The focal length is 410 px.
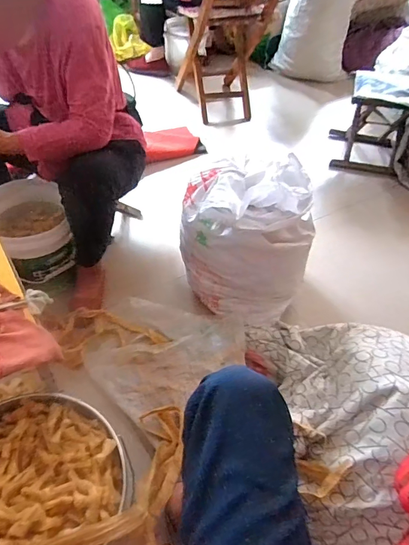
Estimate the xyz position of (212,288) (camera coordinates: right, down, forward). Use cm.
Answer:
(2.1, 5.0, 116.6)

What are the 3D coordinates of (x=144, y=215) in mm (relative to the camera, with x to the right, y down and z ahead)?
(-224, -207, 1500)

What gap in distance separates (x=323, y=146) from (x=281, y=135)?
39.1 centimetres

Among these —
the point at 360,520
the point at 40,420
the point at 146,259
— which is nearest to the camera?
the point at 40,420

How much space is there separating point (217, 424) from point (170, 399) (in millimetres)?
492

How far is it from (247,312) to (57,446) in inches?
27.38

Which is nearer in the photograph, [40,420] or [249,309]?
[40,420]

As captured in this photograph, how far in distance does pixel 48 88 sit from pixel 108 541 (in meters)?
0.963

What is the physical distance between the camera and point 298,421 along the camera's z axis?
0.866 meters

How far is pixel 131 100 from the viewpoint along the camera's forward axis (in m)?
1.233

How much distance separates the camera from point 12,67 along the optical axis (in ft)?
3.322

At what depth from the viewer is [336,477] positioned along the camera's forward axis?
81.0cm

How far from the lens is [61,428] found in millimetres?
644

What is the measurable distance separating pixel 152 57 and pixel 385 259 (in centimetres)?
166.5

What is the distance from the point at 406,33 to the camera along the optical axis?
2.189m

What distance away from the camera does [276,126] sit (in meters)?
2.374

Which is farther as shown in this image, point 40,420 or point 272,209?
point 272,209

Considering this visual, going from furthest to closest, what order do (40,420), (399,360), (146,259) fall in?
(146,259)
(399,360)
(40,420)

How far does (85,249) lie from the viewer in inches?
41.68

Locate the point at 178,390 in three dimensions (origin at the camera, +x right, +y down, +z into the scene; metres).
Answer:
(-0.068, 0.300, 1.012)

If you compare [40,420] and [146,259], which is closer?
[40,420]

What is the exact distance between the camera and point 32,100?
3.325ft

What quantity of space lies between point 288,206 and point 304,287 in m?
0.530
